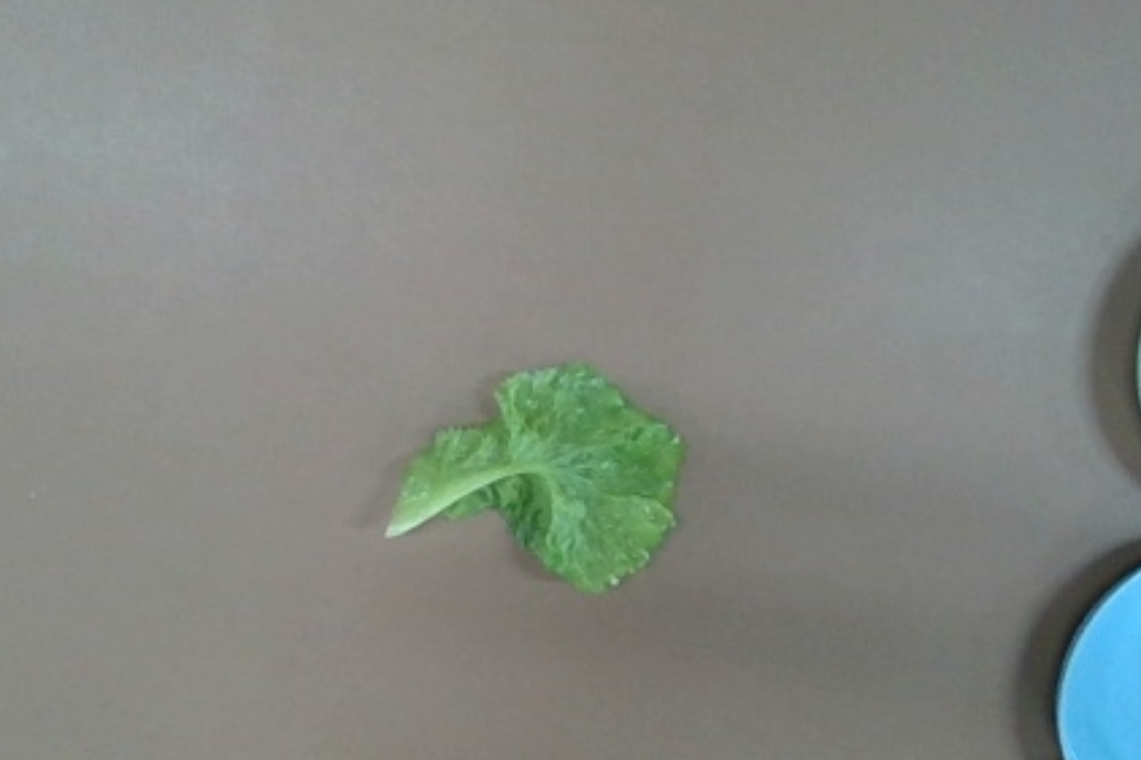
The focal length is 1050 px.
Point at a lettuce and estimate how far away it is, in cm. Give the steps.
Position in the image: (558, 480)
Endpoints: (432, 435), (674, 504)
Span in pixels = sqrt((674 - 432)**2 + (504 - 435)**2) = 252 px
Actual span ~ 14.7 cm
Depth = focal length * actual span / span in pixels = 1050 * 14.7 / 252 = 61.2 cm
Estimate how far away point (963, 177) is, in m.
0.600
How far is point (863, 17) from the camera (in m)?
0.583
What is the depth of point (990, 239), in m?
0.606
